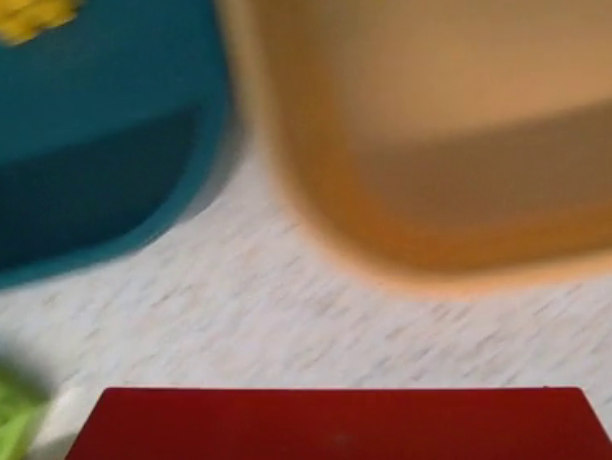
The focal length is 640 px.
The camera is separated from the spot at 255,363 by 9.6 in.
Between the spot at 588,110 and the spot at 33,257, the object deeper in the scene is the spot at 33,257.
The spot at 430,332 lies at a distance from the spot at 388,393 of about 6.2 in.
The distance from the camera to the spot at 430,332 is 9.1 in.
Judging by eye, the spot at 230,266 is 9.7 in from the camera.
In this photo, of the spot at 48,196 and the spot at 388,393, the one closer to the camera is the spot at 388,393.
The real-world distance between the spot at 255,363 and the spot at 588,110 is approximately 5.9 in.
